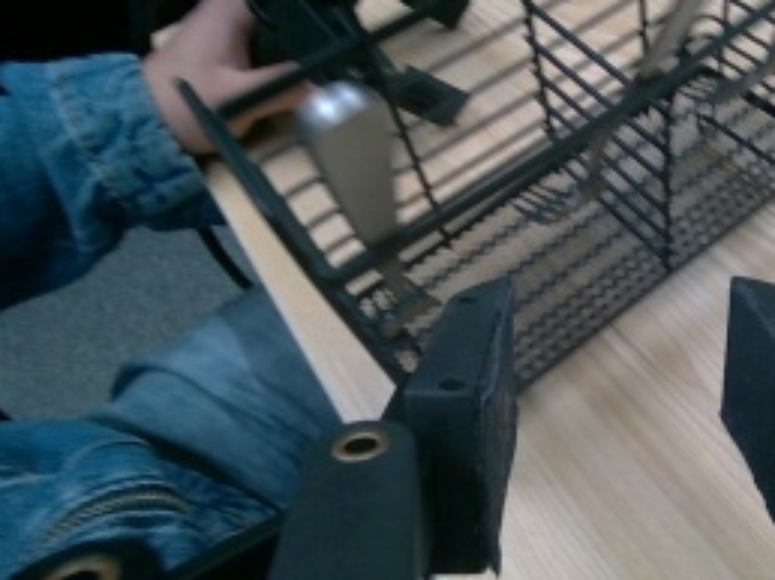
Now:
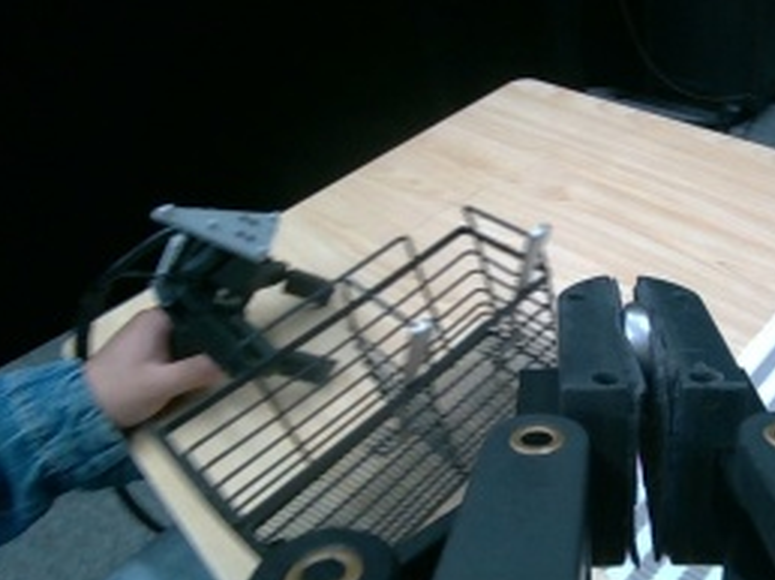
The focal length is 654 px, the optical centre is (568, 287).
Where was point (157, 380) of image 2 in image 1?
[235, 92]
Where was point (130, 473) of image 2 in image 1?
[209, 213]
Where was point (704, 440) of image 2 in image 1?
on the gripper
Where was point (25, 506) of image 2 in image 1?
[83, 236]
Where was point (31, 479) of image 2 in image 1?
[85, 201]
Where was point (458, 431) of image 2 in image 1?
[646, 209]
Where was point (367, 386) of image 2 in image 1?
[514, 136]
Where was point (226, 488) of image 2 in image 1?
[323, 246]
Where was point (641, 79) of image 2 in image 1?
out of view
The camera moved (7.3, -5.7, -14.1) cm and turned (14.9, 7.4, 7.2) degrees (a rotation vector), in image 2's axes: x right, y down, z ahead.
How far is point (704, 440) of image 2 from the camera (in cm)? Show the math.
Same point in image 1: it moves with the camera, so can't triangulate
Estimated depth ≈ 7.7 cm
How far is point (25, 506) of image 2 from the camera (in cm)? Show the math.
Same point in image 1: (83, 236)
Lens distortion: small
Without the rotation = (83, 236) rotated by (-14.9, -7.4, -7.2) degrees = (-71, 488)
Disparity in x = -71 - 25 = -96 px
Pixels from centre = -71 - 568 = -639 px
Depth = (focal length × move right - pixels from centre × move ahead) / disparity = (654 × 7.3 - (-639) × (-14.1)) / (-96) = (4774.2 - 9009.9) / (-96) = -4235.7 / (-96) = 44.1 cm
